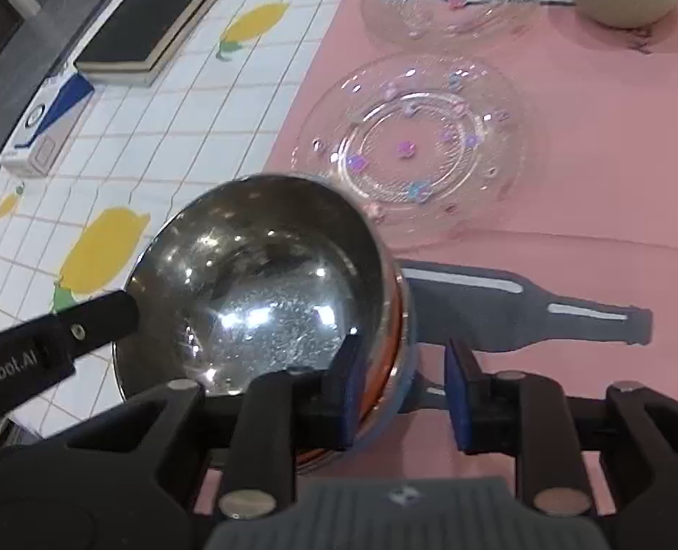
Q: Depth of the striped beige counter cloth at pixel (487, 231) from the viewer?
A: Not in this picture.
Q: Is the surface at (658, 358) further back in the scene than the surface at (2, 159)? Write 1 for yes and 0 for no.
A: 0
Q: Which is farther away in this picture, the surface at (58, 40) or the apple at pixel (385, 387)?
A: No apple in this image.
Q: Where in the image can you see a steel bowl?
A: (265, 292)
